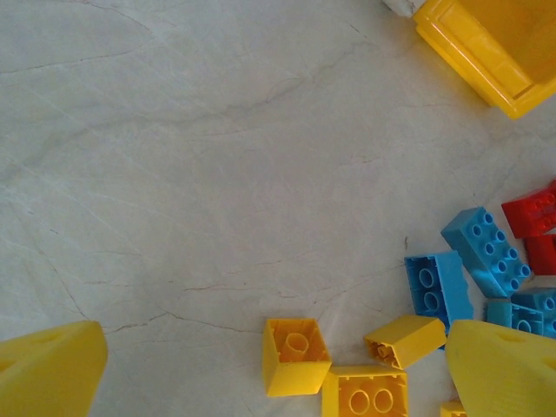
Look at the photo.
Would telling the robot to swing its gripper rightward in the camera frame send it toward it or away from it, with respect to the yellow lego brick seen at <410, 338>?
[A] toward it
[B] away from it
A

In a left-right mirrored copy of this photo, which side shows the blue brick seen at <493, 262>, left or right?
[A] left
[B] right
A

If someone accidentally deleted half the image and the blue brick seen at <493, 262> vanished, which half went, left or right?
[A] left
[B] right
B

